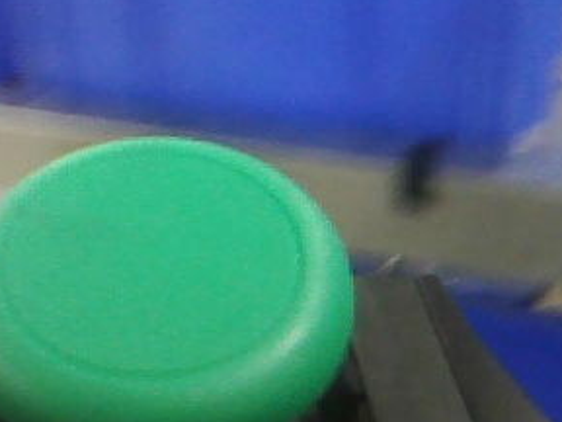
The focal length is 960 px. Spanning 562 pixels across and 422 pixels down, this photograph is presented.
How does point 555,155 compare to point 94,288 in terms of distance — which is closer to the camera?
point 94,288

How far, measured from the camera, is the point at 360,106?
21.90 inches

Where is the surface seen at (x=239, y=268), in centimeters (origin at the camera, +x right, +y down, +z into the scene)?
(-0.4, 0.5, 8.9)

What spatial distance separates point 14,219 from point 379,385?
0.038m

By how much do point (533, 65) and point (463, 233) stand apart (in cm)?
10.0

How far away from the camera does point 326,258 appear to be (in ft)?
0.297

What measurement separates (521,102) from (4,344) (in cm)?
48.8

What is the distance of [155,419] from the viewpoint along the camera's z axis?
80 mm

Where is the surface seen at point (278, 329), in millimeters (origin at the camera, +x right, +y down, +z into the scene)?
(0, 10, 84)

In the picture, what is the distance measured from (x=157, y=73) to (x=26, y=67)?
105 mm

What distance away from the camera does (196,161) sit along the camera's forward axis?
0.101 meters

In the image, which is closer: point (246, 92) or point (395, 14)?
point (395, 14)

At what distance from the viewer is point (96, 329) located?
8.2 cm

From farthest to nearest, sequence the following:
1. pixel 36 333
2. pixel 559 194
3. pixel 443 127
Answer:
pixel 443 127 > pixel 559 194 > pixel 36 333

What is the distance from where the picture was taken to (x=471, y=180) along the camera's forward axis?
0.513 metres

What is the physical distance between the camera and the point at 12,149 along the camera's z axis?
602 mm

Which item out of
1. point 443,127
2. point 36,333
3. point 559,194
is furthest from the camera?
point 443,127

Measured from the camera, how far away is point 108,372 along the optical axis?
0.080 m

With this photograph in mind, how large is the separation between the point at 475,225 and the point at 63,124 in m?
0.256

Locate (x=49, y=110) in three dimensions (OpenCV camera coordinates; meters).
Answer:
(-0.151, -0.065, 0.620)

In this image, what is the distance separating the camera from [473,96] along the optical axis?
1.749ft

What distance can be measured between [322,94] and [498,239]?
0.126 meters

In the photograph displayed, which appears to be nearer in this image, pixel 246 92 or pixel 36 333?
pixel 36 333
